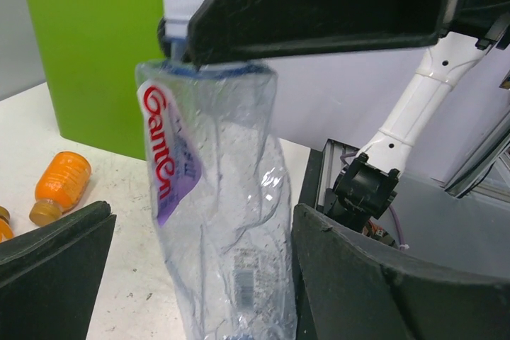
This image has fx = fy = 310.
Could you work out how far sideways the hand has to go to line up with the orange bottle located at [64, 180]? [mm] About 220 millimeters left.
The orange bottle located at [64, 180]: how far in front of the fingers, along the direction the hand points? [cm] 19.9 centimeters along the approach axis.
